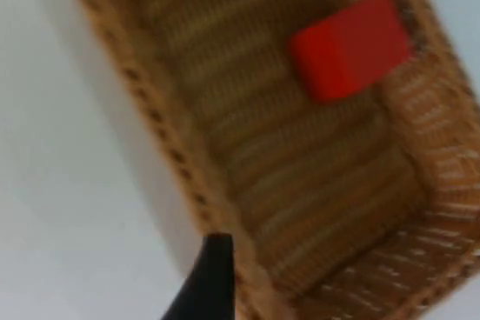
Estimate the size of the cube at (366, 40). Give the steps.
Real size ~ 7.1 cm
Edges: (302, 75), (401, 22)
Size in the image = sqrt((401 - 302)**2 + (75 - 22)**2) = 112 px
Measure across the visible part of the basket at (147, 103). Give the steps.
Real size ~ 19.2 cm
Edges: (165, 156), (440, 24)
Size in the image = sqrt((440 - 165)**2 + (156 - 24)**2) = 305 px
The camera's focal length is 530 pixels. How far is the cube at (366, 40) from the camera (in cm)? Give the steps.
Distance = focal length * real size / size in the image = 530 * 7.1 / 112 = 33.6 cm
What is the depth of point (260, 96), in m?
0.36
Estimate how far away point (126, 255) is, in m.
0.34
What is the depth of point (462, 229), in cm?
35.1
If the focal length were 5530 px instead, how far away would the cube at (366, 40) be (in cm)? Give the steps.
Distance = focal length * real size / size in the image = 5530 * 7.1 / 112 = 350.6 cm
